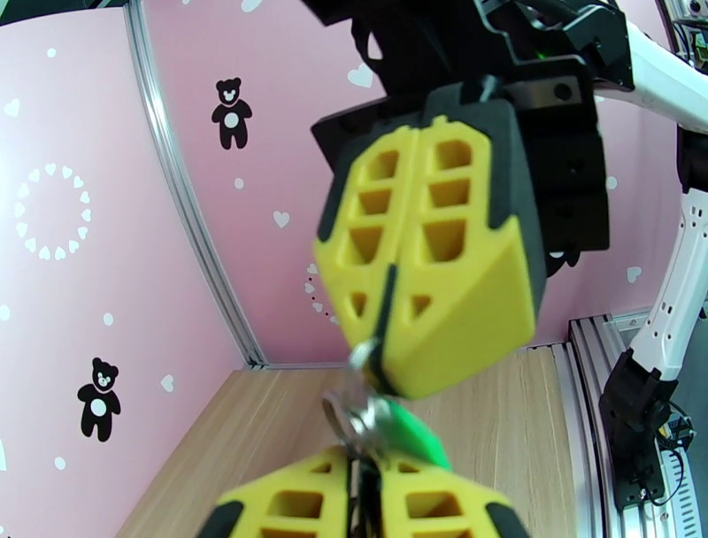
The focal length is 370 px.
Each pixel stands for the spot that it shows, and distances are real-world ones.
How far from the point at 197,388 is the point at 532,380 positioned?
0.664 m

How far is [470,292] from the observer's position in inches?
2.62

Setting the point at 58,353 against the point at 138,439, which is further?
the point at 138,439

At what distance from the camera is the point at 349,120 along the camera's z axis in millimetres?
121

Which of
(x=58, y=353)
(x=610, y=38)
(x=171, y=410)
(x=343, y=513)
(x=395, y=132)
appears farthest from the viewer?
(x=171, y=410)

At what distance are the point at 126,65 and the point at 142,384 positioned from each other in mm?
690

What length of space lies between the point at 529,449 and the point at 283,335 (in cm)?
60.3

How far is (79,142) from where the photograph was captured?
1.621ft

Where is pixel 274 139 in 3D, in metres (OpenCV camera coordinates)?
(-0.166, -0.256, 0.641)

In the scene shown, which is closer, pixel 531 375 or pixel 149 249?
pixel 531 375

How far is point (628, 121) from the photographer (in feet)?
1.459

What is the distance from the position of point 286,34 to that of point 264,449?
2.383 feet

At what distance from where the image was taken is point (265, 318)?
0.843 m

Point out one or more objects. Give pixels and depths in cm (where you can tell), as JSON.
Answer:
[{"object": "keyring", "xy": [346, 413]}, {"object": "green key", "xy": [409, 435], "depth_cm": 7.6}]

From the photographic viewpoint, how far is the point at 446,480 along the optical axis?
7.1cm

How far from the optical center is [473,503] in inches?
2.45

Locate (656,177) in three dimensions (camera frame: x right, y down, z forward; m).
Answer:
(0.509, -0.174, 0.467)

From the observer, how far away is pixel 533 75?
0.093 m
